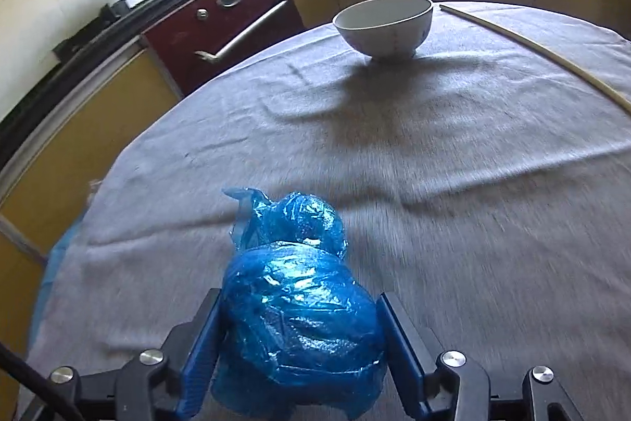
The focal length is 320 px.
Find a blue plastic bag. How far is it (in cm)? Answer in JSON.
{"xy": [303, 341], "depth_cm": 9.4}
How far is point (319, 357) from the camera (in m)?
0.092
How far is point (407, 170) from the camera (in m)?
0.217
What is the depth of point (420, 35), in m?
0.278
